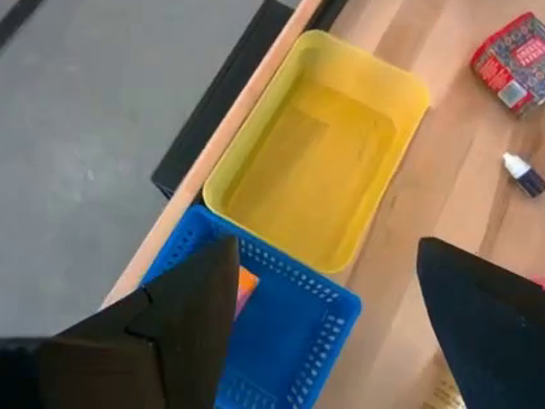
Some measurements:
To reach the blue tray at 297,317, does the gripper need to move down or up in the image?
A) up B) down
B) down
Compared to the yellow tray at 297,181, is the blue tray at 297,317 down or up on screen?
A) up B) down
B) down
